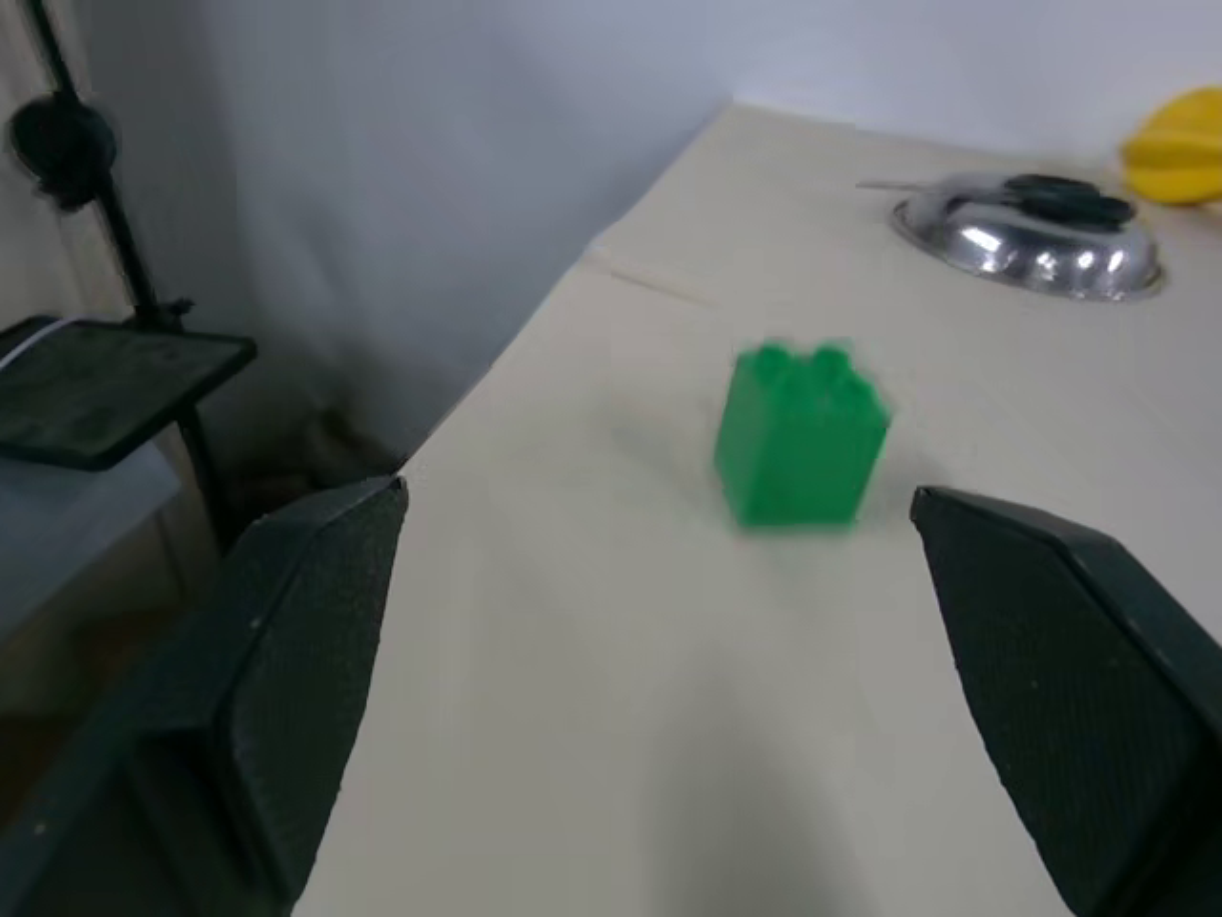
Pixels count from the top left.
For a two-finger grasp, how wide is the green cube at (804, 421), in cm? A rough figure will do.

5 centimeters or so.

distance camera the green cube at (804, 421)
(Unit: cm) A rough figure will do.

About 21 centimeters.

